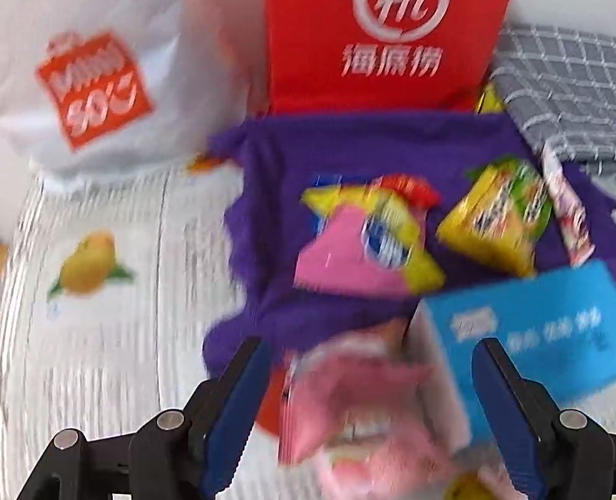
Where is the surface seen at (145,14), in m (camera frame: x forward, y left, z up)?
(0.219, 0.124, 0.164)

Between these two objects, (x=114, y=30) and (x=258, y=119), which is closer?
(x=114, y=30)

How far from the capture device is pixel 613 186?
35.8 cm

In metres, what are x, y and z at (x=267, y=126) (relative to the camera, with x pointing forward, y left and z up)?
(0.345, 0.040, 0.115)

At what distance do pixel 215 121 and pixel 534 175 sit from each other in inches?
11.44

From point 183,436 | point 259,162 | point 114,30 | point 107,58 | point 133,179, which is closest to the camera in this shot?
point 183,436

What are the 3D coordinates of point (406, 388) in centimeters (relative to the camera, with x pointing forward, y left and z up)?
(19.4, -5.2, -7.6)

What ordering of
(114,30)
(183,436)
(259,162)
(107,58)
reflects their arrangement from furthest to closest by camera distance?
(259,162), (107,58), (114,30), (183,436)

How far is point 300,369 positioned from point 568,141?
344 millimetres

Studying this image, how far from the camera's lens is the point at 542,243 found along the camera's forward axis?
0.300 meters

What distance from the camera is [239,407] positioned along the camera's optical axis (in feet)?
0.296

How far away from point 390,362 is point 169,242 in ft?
0.677

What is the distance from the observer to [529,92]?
1.149 ft

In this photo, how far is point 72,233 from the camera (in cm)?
31.4

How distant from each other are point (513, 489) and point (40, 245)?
429mm

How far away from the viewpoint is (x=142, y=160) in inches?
13.18

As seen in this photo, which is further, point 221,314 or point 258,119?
point 258,119

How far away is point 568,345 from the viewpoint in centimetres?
18.5

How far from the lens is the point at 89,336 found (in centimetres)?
25.5

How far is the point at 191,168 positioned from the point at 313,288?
0.657 feet

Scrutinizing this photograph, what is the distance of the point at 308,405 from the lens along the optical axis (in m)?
0.192

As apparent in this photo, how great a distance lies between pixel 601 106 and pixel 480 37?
0.772ft

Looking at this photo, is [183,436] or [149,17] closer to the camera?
[183,436]
